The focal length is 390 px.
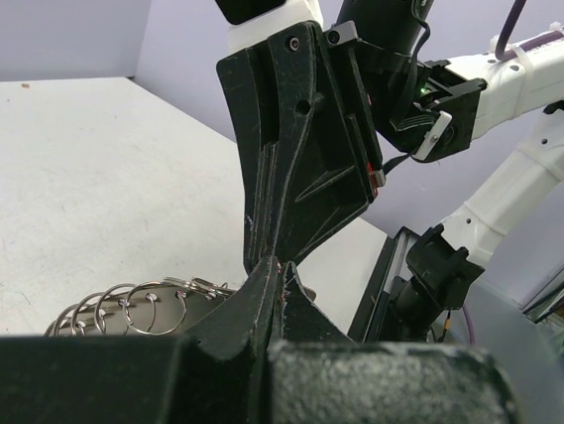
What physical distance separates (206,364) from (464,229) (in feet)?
1.675

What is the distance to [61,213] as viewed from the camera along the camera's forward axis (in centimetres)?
47.7

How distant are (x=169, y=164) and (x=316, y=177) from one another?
526 millimetres

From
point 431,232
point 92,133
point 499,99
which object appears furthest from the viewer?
point 92,133

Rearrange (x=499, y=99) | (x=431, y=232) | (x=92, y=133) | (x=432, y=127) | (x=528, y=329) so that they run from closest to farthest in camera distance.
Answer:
(x=432, y=127), (x=499, y=99), (x=431, y=232), (x=92, y=133), (x=528, y=329)

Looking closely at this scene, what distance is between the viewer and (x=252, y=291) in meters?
0.106

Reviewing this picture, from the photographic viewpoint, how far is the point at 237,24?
22.7cm

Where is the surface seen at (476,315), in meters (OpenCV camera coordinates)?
(0.348, 0.184, 0.680)

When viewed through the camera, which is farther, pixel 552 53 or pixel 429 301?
pixel 429 301

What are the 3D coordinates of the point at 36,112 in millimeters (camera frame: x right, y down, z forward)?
(-399, -160, 640)

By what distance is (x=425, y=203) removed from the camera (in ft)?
2.637

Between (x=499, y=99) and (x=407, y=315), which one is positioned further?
(x=407, y=315)

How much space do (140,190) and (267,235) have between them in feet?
1.493

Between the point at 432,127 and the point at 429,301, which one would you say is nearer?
the point at 432,127

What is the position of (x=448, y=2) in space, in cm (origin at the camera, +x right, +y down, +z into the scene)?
(28.9, -36.2, 67.2)

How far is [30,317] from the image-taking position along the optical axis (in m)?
0.354

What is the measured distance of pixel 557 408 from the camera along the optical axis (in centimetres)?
55.1

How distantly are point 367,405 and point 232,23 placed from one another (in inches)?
9.34

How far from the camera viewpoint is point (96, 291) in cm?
40.5

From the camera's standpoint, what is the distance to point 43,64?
2.415ft

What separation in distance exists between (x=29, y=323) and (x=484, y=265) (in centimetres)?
50.5

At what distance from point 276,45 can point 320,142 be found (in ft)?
0.172

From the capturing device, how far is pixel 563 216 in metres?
0.702
